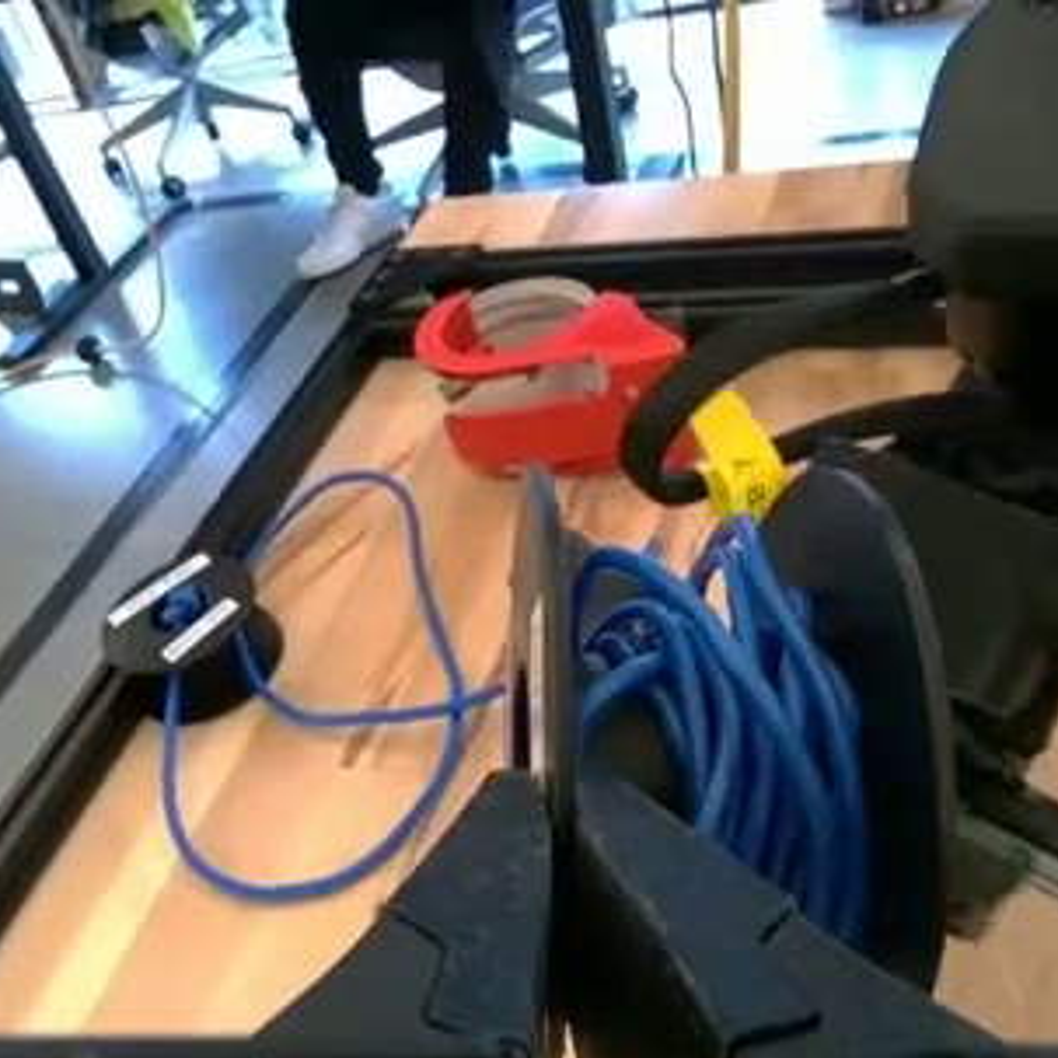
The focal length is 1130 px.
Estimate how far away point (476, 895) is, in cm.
7.7
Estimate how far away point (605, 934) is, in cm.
8.0
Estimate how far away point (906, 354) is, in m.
0.507
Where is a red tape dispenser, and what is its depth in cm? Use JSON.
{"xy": [542, 350], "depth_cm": 48.1}
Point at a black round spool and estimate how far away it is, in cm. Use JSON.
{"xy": [885, 640], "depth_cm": 12.7}
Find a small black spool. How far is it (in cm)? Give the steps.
Pixel: (162, 644)
Opposite edges: (155, 570), (225, 711)
Apparent size = sqrt((225 - 155)^2 + (711 - 570)^2) = 157 px
Physical size: about 6.9 cm
Distance = focal length * physical size / apparent size = 1130 * 6.9 / 157 = 49.7 cm
